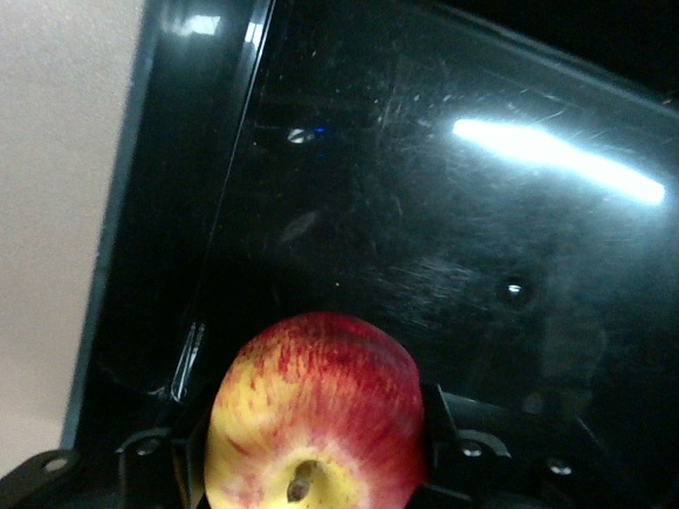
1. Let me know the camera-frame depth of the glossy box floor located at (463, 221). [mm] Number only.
209
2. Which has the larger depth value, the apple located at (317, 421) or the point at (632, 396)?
point at (632, 396)
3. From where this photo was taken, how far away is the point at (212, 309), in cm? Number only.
21.7
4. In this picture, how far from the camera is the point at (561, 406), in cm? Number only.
24.1
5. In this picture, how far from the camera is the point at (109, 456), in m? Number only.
0.156
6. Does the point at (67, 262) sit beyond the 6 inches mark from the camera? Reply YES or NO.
YES.
